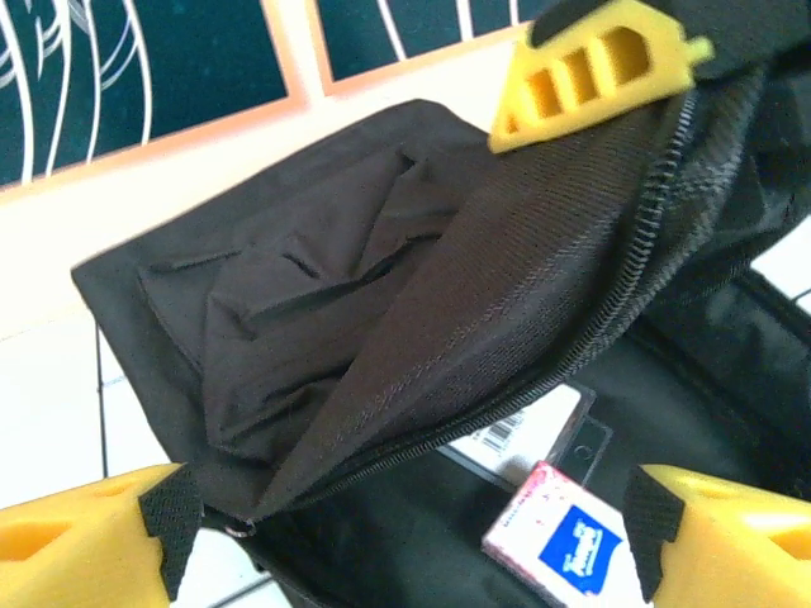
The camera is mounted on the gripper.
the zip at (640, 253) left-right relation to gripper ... Right
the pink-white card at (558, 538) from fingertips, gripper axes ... Right 7.3 centimeters / down 13.4 centimeters / forward 9.7 centimeters
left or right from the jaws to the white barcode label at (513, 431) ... Right
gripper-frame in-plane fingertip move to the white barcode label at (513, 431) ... Right 6.6 centimeters / down 13.3 centimeters
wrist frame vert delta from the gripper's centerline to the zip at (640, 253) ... Up 3.9 centimeters
